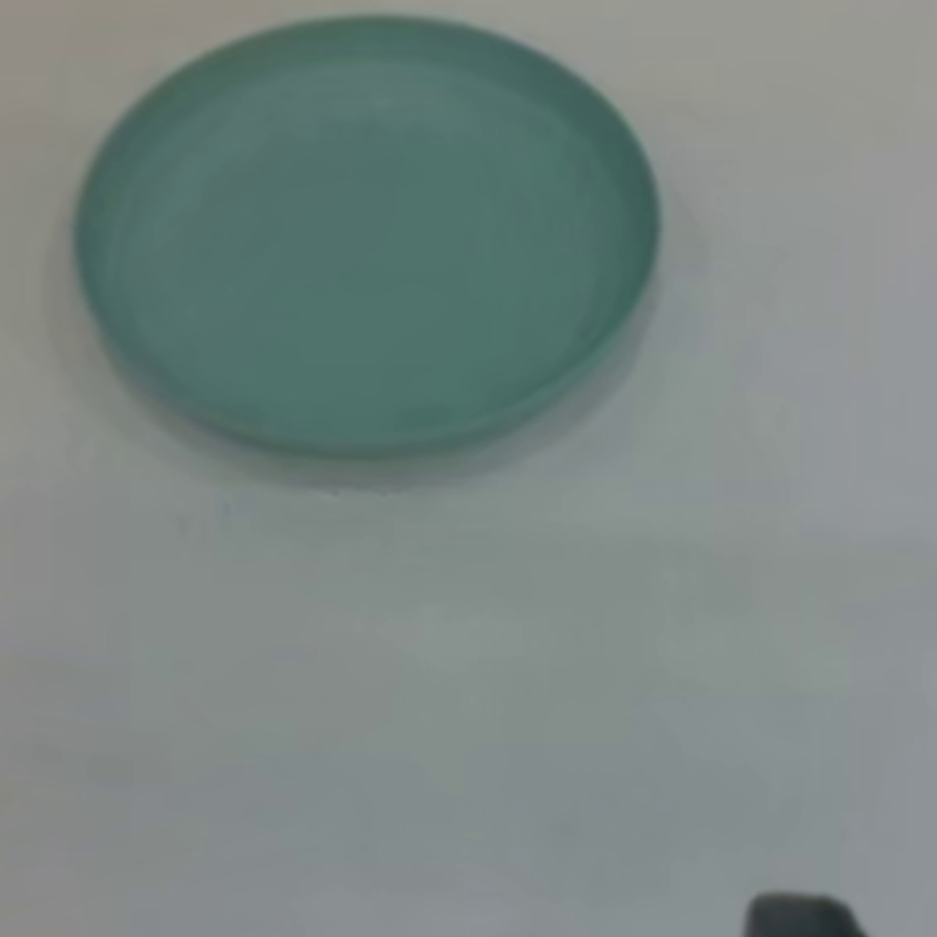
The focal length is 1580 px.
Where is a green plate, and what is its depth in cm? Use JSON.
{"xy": [366, 233], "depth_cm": 57.5}
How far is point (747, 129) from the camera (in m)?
0.608
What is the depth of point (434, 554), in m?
0.510
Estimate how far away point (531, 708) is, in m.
0.483
